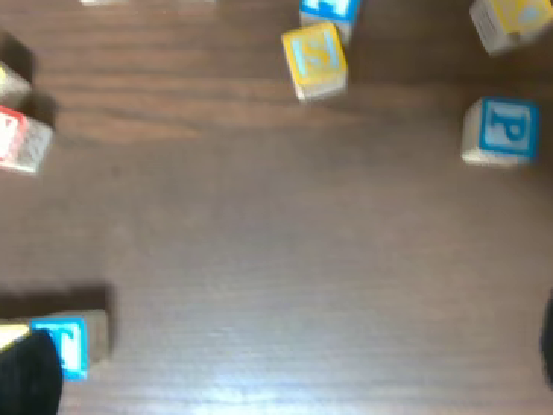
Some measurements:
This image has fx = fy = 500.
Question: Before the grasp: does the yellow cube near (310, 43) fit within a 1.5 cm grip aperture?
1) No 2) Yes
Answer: 1

